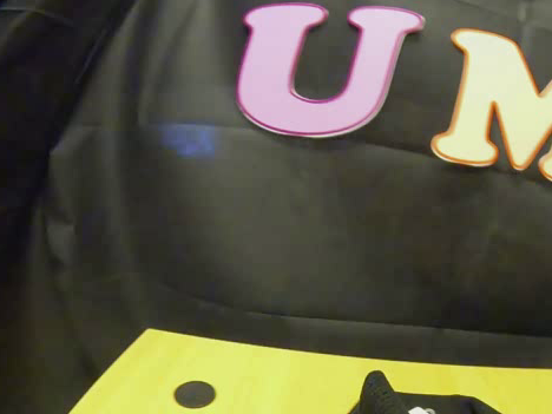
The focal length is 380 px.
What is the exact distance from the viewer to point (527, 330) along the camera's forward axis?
0.55m

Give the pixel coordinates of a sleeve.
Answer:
(379, 413)

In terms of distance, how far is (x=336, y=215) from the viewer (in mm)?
630

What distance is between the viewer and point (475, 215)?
1.849 ft

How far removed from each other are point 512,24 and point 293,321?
2.490ft

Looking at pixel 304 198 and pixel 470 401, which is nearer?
pixel 470 401

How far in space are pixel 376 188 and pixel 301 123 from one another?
7.25 inches

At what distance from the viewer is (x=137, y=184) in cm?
73.9

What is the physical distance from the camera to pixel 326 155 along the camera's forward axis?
24.72 inches

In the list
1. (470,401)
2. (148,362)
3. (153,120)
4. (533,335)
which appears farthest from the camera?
(153,120)

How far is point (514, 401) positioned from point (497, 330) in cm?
26.5

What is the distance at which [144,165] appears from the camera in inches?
28.83

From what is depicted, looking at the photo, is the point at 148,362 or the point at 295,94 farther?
the point at 295,94

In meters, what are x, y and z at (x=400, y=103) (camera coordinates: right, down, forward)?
(0.189, -0.205, 0.589)

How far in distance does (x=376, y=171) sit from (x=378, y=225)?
0.10m

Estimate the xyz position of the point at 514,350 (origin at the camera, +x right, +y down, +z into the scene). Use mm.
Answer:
(448, 306, 556)

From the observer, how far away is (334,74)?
62.1cm

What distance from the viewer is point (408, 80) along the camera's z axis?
22.98 inches
